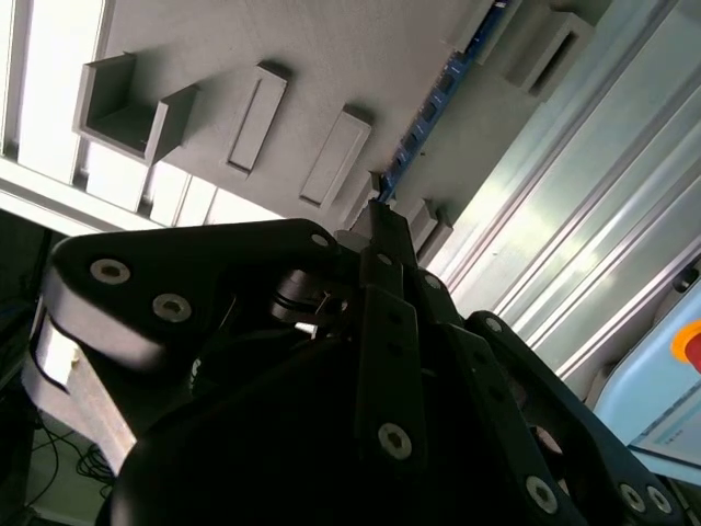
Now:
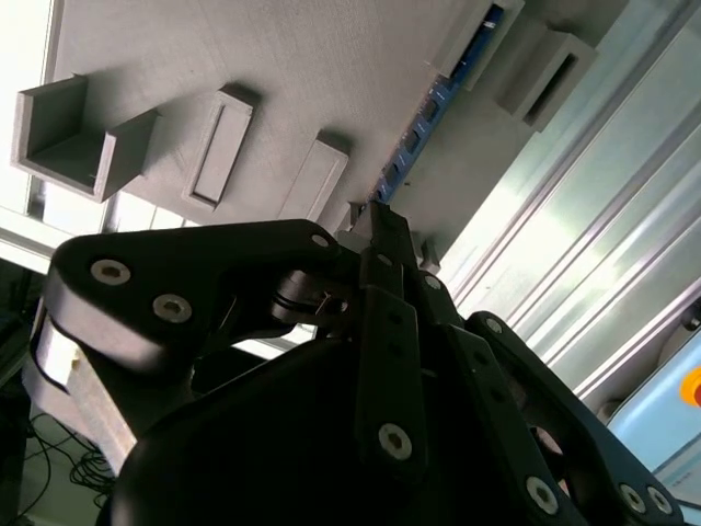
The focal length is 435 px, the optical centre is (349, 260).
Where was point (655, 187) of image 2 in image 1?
[648, 158]
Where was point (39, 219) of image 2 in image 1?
[83, 189]
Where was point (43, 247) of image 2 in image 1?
[85, 215]
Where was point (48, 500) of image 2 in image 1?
[55, 491]
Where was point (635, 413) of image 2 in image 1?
[631, 371]
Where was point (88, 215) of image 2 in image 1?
[128, 185]
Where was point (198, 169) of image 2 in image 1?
[234, 139]
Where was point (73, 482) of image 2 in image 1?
[80, 474]
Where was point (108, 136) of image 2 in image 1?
[161, 104]
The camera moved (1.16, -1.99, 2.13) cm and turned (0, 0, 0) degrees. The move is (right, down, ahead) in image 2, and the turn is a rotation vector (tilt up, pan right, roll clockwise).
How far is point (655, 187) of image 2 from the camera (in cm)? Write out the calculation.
Same point in image 1: (648, 158)
Lens distortion: small
With the camera's turn undone = (648, 158) rotated by (0, 0, 0) degrees = (648, 158)
Disparity in y = 158 - 187 = -29 px
Pixels from centre = 158 - 260 = -102 px
Depth = (focal length * move down - pixels from centre * move ahead) / disparity = (435 * (-1.99) - (-102) * 2.13) / (-29) = (-865.65 - (-217.26)) / (-29) = -648.39 / (-29) = 22.4 cm
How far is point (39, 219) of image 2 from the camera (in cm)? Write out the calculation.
Same point in image 1: (83, 189)
Lens distortion: small
With the camera's turn undone = (83, 189) rotated by (0, 0, 0) degrees = (83, 189)
Disparity in x = 83 - 39 = 44 px
Pixels from centre = 83 - 349 = -266 px
Depth = (focal length * move right - pixels from centre * move ahead) / disparity = (435 * 1.16 - (-266) * 2.13) / 44 = (504.6 - (-566.58)) / 44 = 1071.18 / 44 = 24.3 cm
